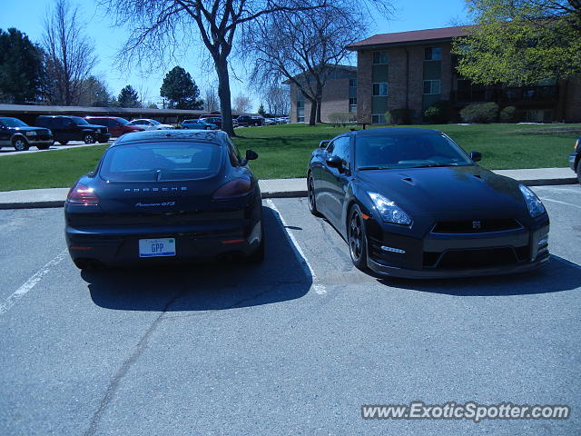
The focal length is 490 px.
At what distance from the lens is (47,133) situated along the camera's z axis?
2597 cm

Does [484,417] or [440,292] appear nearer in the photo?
[484,417]

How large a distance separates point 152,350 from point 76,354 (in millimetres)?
525

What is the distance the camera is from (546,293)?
4.38 metres

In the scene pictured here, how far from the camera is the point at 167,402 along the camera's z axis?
285 centimetres

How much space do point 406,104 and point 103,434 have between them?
4896 cm

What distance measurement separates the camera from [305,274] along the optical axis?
518 centimetres

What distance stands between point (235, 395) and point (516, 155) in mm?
14889

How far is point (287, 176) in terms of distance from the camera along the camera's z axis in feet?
39.9

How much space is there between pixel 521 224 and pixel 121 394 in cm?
366

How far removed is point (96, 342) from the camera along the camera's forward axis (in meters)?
3.67

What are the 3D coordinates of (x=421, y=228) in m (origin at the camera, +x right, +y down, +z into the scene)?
(1.19, 0.09, 4.43)

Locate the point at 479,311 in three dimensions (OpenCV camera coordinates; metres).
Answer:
(1.57, 0.77, 4.05)

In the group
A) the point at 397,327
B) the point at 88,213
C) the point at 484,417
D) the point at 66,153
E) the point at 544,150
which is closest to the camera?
the point at 484,417

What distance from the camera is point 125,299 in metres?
4.59

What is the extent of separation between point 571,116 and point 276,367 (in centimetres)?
4708

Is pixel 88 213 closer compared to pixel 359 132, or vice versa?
pixel 88 213

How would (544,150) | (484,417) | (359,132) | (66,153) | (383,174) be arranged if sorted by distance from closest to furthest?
1. (484,417)
2. (383,174)
3. (359,132)
4. (544,150)
5. (66,153)

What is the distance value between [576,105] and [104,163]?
46.2 metres

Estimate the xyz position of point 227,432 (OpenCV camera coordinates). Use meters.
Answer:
(-0.33, 1.13, 2.57)

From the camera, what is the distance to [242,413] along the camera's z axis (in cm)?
273

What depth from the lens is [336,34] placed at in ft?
109

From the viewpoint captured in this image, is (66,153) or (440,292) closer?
(440,292)
